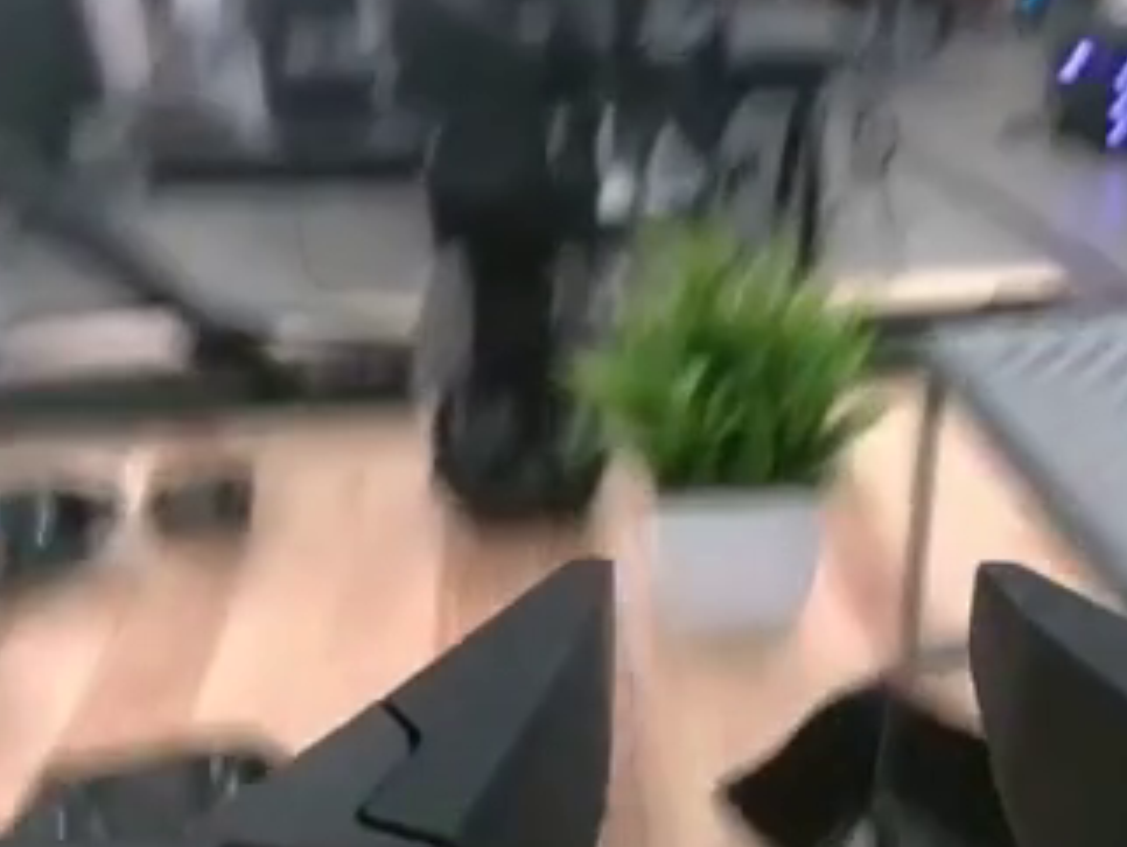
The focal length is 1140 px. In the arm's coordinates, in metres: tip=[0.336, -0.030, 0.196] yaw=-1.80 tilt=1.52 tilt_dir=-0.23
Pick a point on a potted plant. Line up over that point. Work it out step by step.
Potted plant: at (733, 376)
Spot straight below the gripper: below the picture
Error right in the picture ≈ 0.008 m
Error up in the picture ≈ 0.293 m
Picture right, in the arm's axes = (cos(yaw), sin(yaw)) = (cos(-1.80), sin(-1.80)) = (-0.227, -0.974)
Picture up, in the arm's axes = (-sin(yaw), cos(yaw)) = (0.974, -0.227)
Move = error right × picture right + error up × picture up = 0.008 × (-0.227, -0.974) + 0.293 × (0.974, -0.227) = (0.284, -0.074) m
Target = tip + move = (0.336, -0.030) + (0.284, -0.074) = (0.620, -0.104) m
Length of the move = √(0.284² + (-0.074)²) = 0.293 m
Lined up already (within 0.02 m)? 0.293 ≥ 0.02, so no
